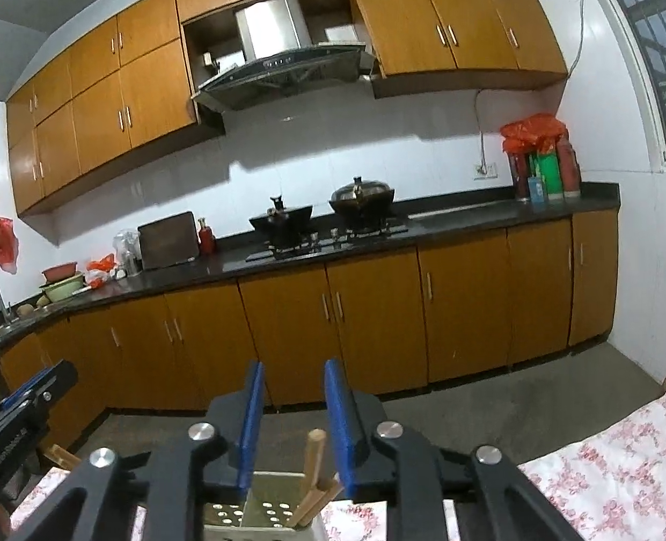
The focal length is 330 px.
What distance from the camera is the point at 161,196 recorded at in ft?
6.128

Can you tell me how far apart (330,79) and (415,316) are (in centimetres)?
129.7

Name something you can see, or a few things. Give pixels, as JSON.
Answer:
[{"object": "floral tablecloth", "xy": [629, 497]}]

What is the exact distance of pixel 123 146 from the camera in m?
1.431

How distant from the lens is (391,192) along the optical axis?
1501 millimetres

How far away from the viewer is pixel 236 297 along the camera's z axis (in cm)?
138.3

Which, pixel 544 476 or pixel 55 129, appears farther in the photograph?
pixel 55 129

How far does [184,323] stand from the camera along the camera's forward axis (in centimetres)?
142.4

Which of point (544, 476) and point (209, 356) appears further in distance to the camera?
point (209, 356)

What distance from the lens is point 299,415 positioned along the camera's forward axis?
4.982ft

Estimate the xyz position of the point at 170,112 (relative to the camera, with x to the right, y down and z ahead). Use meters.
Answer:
(-0.791, -0.815, 1.387)

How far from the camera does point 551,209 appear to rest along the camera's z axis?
4.295 feet

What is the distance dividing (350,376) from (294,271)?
0.549 m

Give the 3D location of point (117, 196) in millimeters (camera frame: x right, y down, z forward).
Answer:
(-1458, -534, 1880)

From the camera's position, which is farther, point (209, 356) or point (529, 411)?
point (209, 356)

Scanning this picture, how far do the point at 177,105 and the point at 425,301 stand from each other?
150.6 centimetres

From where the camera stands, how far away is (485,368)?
143.6 centimetres

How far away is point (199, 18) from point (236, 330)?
164.9 centimetres
